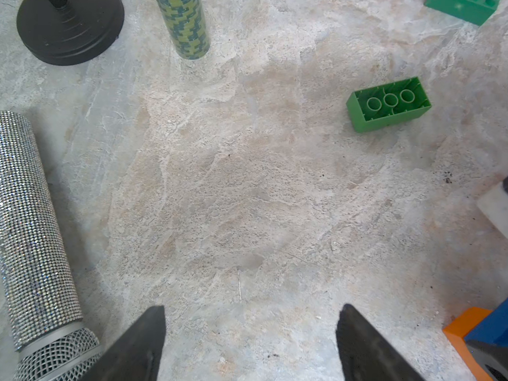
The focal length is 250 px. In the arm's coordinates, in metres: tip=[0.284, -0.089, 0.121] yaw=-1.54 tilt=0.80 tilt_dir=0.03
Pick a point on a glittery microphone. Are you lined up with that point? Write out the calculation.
Glittery microphone: at (23, 209)
Going straight down, the gripper lands at: (252, 287)
Error right in the picture ≈ -0.174 m
Error up in the picture ≈ 0.055 m
Picture right, in the arm's axes = (cos(yaw), sin(yaw)) = (cos(-1.54), sin(-1.54)) = (0.031, -1.000)
Picture up, in the arm's axes = (-sin(yaw), cos(yaw)) = (1.000, 0.031)
Move = error right × picture right + error up × picture up = -0.174 × (0.031, -1.000) + 0.055 × (1.000, 0.031) = (0.050, 0.176) m
New position = tip + move = (0.284, -0.089) + (0.050, 0.176) = (0.334, 0.087) m
Length of the move = √(0.050² + 0.176²) = 0.183 m
Lined up (within 0.02 m)? 0.183 ≥ 0.02, so no
